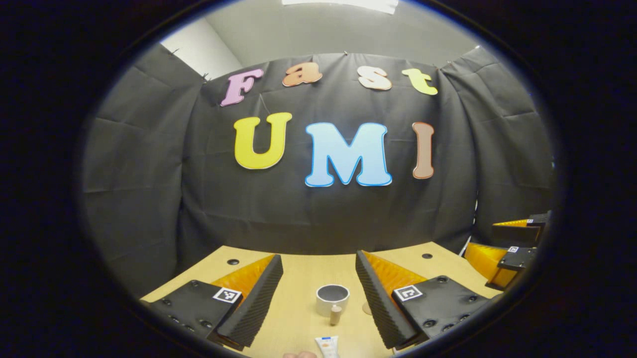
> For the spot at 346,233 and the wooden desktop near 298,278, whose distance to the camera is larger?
spot at 346,233
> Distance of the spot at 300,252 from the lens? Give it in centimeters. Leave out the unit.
66.3
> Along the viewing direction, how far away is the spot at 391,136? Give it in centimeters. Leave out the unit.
61.2
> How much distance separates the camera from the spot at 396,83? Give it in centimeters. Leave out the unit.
58.1
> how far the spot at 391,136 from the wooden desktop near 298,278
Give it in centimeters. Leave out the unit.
74.4
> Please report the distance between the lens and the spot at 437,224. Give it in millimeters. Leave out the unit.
623
